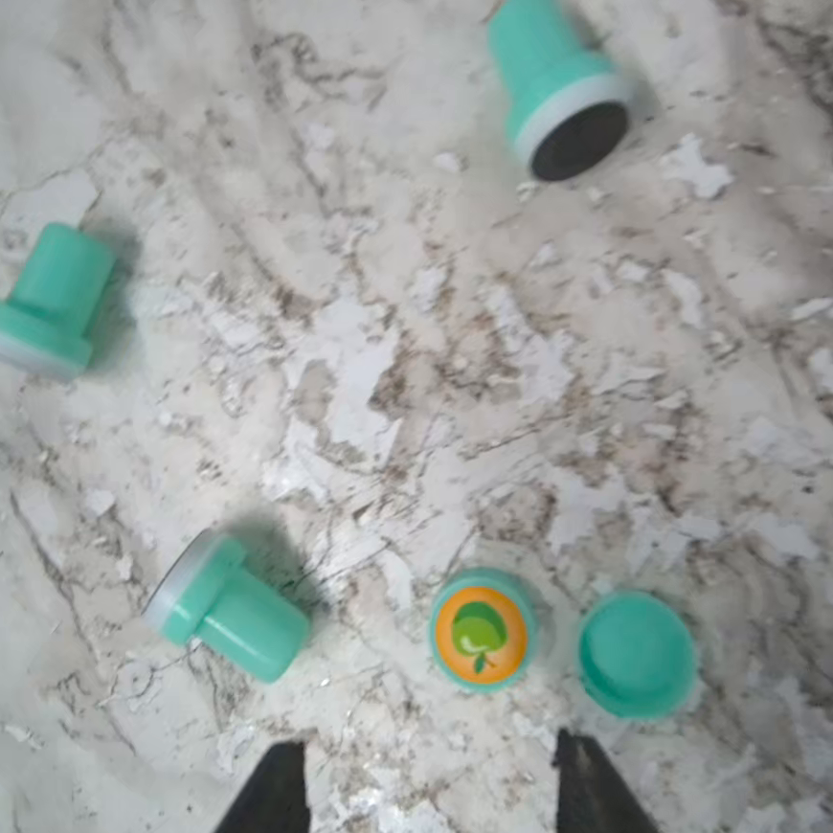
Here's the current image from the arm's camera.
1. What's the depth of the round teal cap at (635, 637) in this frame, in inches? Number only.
5.9
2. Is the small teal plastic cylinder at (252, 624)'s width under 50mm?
yes
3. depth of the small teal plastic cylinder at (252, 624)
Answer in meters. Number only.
0.152
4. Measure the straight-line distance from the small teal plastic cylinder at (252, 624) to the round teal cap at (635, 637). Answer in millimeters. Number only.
90
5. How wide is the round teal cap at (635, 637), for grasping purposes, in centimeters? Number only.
2.6
